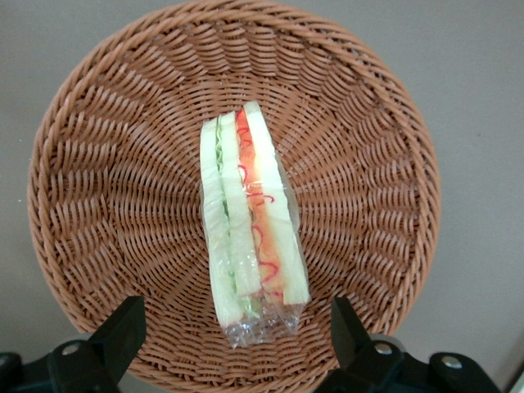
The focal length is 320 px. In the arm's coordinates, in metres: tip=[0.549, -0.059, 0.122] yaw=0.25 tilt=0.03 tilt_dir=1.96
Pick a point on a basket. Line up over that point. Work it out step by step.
Basket: pixel (115, 219)
Where the gripper would land: (240, 302)
Error right in the picture ~ -0.114 m
Error up in the picture ~ 0.023 m
Picture right, in the arm's axes = (cos(yaw), sin(yaw)) = (cos(0.25), sin(0.25)) = (0.969, 0.247)
Picture up, in the arm's axes = (-sin(yaw), cos(yaw)) = (-0.247, 0.969)
Move = error right * picture right + error up * picture up = -0.114 * (0.969, 0.247) + 0.023 * (-0.247, 0.969) = (-0.116, -0.006) m
Target = tip + move = (0.549, -0.059) + (-0.116, -0.006) = (0.433, -0.065) m
Length of the move = sqrt((-0.116)**2 + (-0.006)**2) = 0.116 m
Already lined up (within 0.02 m)? 0.116 >= 0.02, so no
